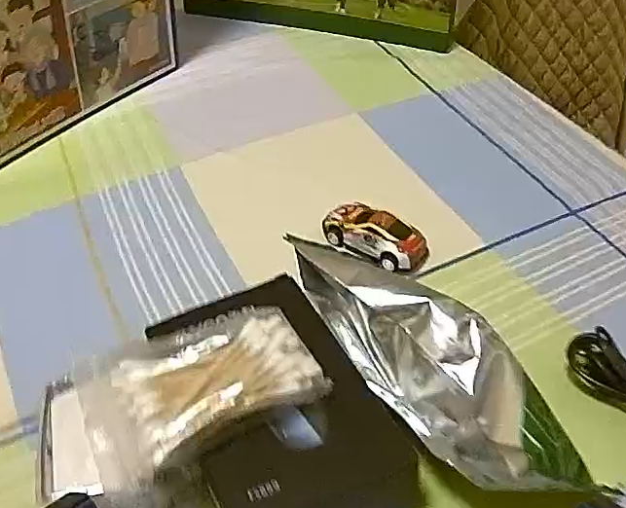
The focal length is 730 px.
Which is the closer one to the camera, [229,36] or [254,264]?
[254,264]

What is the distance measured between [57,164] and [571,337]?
0.375 metres

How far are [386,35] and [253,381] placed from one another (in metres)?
0.450

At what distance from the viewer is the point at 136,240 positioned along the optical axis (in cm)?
45.0

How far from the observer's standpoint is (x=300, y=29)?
67.6cm

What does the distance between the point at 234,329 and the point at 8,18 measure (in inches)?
12.36

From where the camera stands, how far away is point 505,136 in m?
0.541

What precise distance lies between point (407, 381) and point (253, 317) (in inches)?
2.92

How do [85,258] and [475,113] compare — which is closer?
[85,258]

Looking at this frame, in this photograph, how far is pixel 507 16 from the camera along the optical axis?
856mm

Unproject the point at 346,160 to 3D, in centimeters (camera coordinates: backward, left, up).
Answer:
(-51.3, -2.3, 6.7)

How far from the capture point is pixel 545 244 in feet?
1.464

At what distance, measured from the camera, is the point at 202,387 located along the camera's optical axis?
0.285m

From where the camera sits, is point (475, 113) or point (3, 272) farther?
point (475, 113)

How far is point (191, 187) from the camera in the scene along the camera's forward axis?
0.492 meters

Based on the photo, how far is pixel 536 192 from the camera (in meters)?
0.489

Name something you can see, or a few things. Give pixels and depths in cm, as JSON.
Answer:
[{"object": "silver foil pouch", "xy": [436, 381], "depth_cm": 31.2}, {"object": "toy car", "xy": [378, 239], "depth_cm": 42.6}, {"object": "black box", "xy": [309, 458], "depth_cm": 28.2}]

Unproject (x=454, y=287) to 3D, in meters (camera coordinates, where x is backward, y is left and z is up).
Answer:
(-0.419, -0.082, -0.019)
